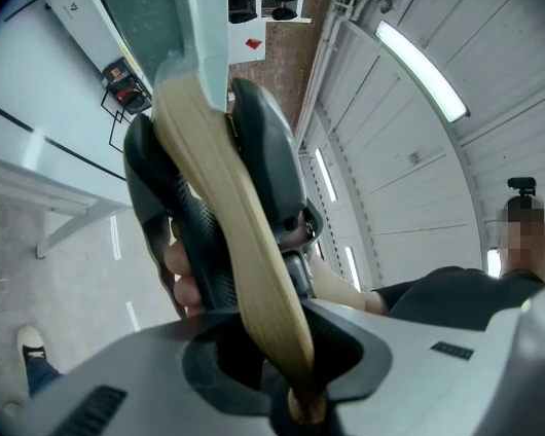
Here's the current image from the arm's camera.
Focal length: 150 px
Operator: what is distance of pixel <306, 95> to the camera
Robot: about 270 cm
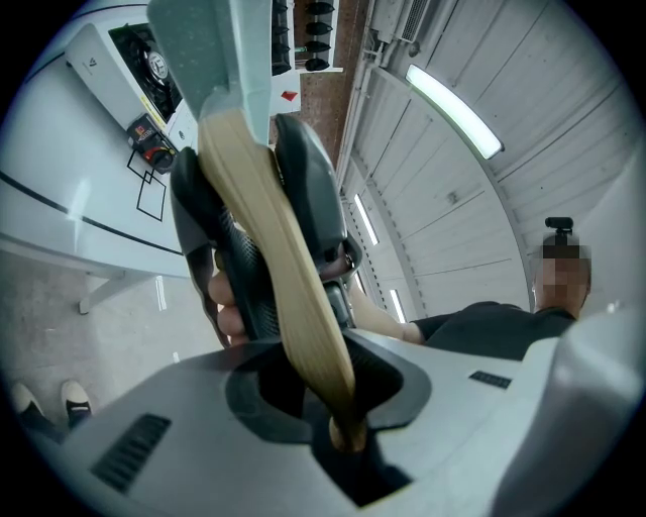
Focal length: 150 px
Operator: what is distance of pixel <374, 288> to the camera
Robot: about 413 cm
